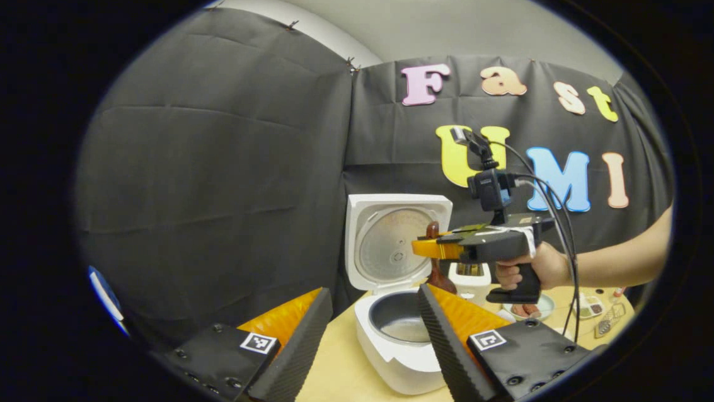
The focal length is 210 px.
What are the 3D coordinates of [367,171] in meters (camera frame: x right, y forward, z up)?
(0.054, 1.094, 0.183)

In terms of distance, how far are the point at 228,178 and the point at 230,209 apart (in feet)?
0.422

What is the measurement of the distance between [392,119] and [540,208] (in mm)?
932

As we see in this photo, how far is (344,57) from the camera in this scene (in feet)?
3.823

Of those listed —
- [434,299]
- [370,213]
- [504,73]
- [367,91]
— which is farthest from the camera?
[367,91]

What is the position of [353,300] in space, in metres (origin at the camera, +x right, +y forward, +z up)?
(-0.029, 1.107, -0.701)

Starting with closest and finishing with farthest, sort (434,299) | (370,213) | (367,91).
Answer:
(434,299) → (370,213) → (367,91)

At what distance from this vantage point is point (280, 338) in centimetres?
7.5

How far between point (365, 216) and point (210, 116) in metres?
0.667

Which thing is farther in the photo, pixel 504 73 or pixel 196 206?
pixel 504 73

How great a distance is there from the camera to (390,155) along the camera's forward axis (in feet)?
3.367

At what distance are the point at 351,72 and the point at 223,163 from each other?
1.179 m

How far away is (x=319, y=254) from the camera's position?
0.991 metres

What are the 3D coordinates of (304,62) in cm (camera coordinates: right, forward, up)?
(-30.5, 82.0, 85.5)

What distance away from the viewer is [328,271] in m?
1.032

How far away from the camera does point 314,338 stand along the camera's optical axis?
9.6cm

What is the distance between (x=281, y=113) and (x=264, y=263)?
2.417 feet

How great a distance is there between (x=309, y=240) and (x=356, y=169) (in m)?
0.511

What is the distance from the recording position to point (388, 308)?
43.4 centimetres

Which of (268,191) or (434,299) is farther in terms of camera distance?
(268,191)

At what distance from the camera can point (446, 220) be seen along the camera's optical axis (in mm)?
460

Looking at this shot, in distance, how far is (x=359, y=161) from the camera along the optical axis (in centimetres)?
111.4

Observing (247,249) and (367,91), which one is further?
(367,91)
